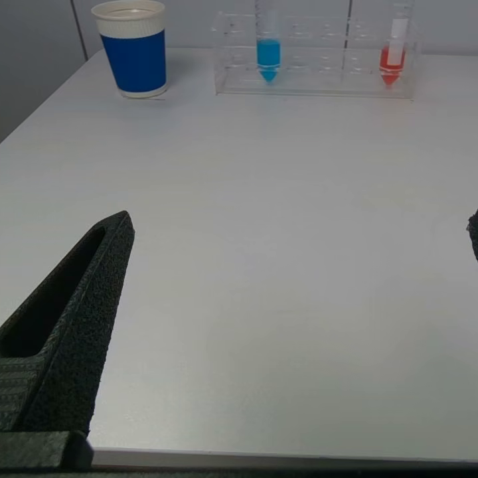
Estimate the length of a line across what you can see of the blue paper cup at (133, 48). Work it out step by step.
Actual size ≈ 6.7 cm
Edges: (103, 49), (165, 48)
Size in the image = sqrt((165 - 103)^2 + (49 - 48)^2) = 62 px
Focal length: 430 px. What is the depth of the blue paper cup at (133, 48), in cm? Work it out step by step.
Distance from the camera = focal length * actual size / size in the image = 430 * 6.7 / 62 = 46.5 cm
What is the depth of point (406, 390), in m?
0.232
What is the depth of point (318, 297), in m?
0.281
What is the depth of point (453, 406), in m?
0.225
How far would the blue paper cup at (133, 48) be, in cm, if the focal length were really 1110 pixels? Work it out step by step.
Distance from the camera = focal length * actual size / size in the image = 1110 * 6.7 / 62 = 120.0 cm
